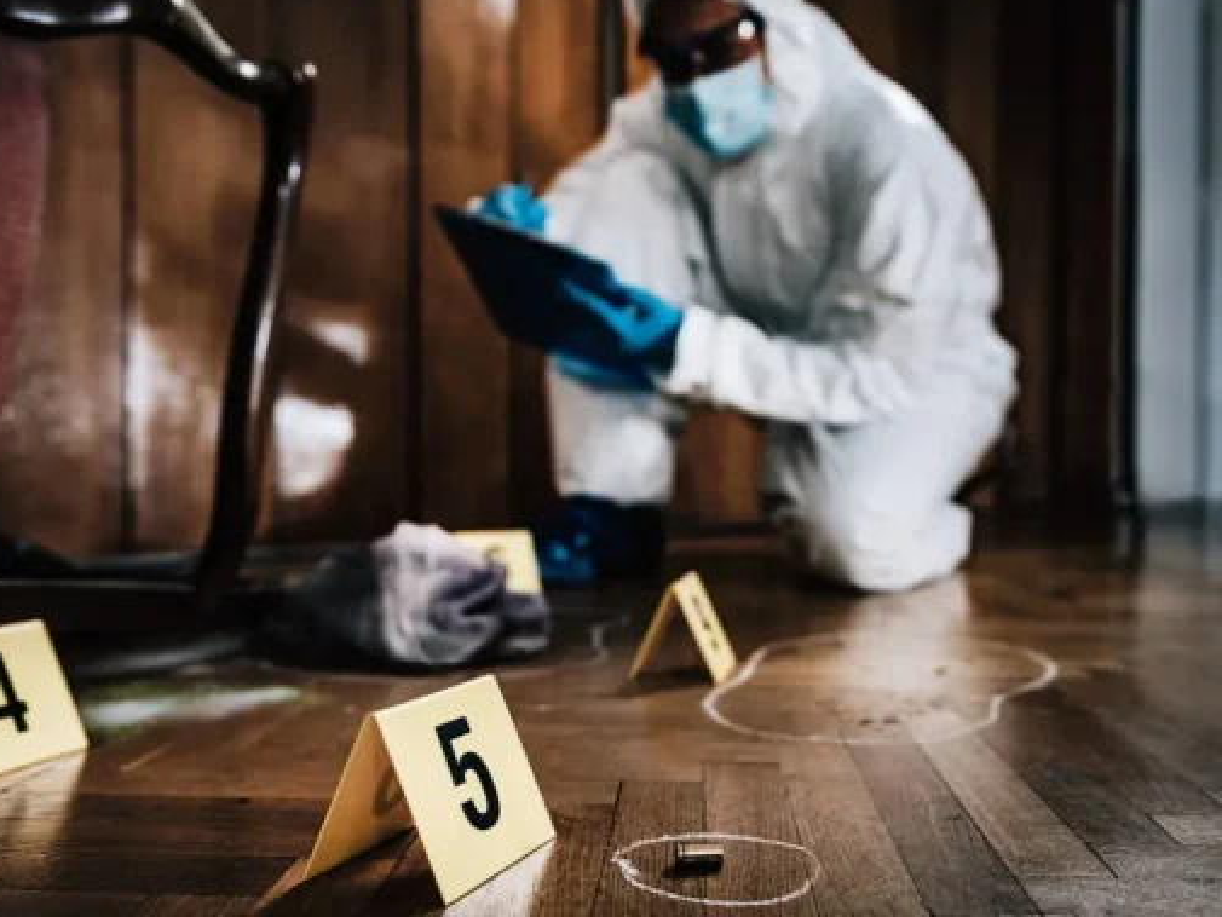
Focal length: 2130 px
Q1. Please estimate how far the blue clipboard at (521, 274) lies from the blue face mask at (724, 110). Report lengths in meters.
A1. From the blue clipboard at (521, 274) to the blue face mask at (724, 110) it is 0.356 m.

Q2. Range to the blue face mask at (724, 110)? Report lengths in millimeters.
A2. The depth of the blue face mask at (724, 110) is 2801 mm.

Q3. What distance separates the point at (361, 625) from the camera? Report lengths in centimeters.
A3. The point at (361, 625) is at a depth of 219.1 cm.

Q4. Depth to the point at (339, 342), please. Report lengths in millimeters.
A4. The camera is separated from the point at (339, 342) by 3066 mm.

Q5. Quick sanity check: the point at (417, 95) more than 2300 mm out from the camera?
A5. Yes.

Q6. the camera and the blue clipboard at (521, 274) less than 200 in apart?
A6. Yes.

